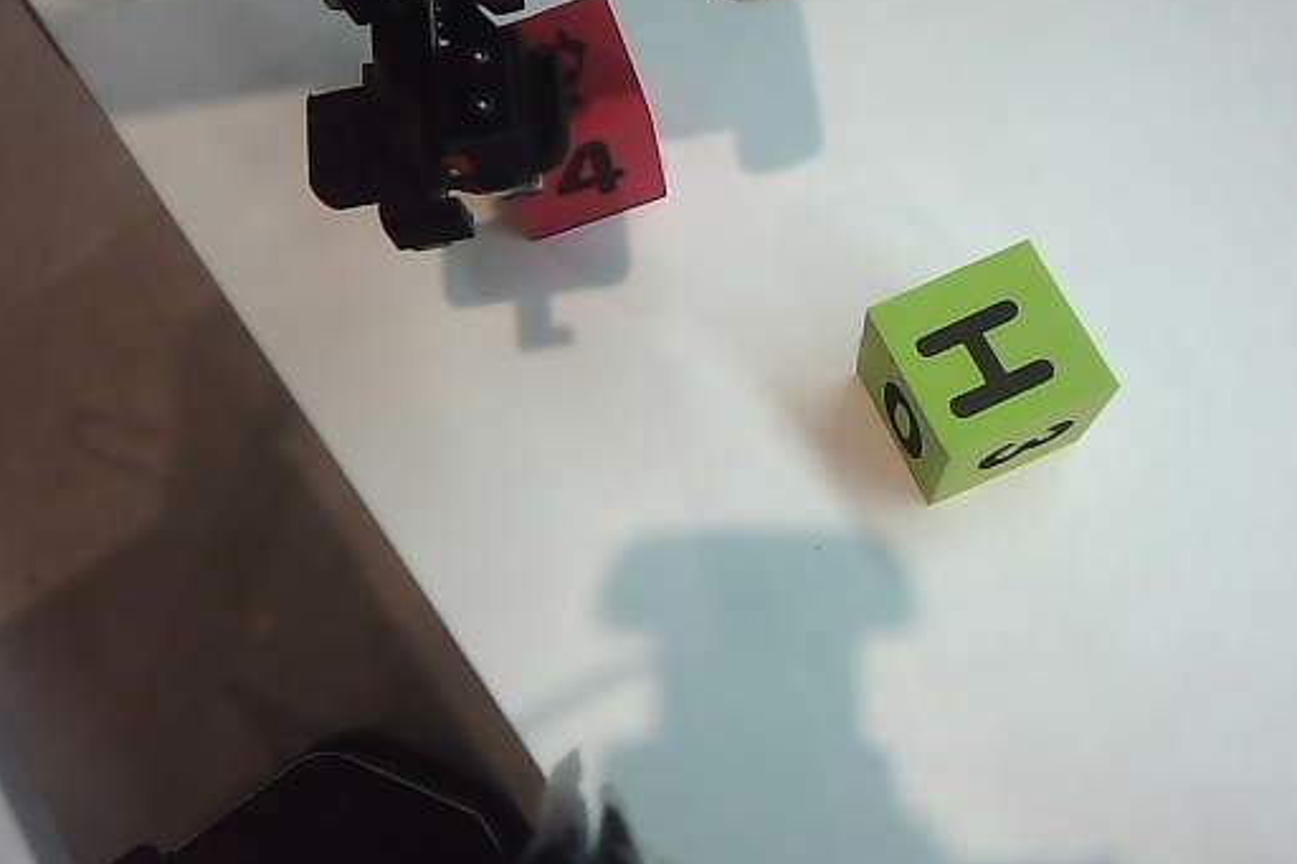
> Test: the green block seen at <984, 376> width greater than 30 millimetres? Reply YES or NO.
YES.
